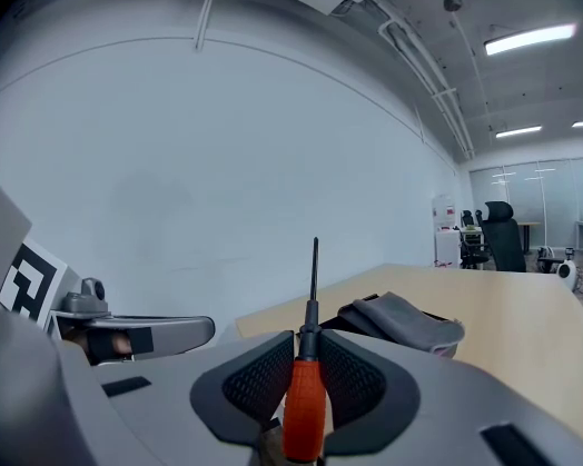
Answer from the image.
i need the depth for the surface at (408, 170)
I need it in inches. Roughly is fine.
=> Relative to the camera, the surface at (408, 170) sits at a depth of 51 inches.
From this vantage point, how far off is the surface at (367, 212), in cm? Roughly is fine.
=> Along the camera's viewing axis, the surface at (367, 212) is 96 centimeters out.
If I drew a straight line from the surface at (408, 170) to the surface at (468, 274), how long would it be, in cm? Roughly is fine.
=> From the surface at (408, 170) to the surface at (468, 274) it is 117 centimeters.
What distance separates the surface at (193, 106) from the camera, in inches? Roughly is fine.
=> The surface at (193, 106) is at a depth of 21 inches.
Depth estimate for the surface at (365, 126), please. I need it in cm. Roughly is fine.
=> From where the picture was taken, the surface at (365, 126) is about 103 centimeters away.
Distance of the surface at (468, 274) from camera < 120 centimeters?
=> Yep
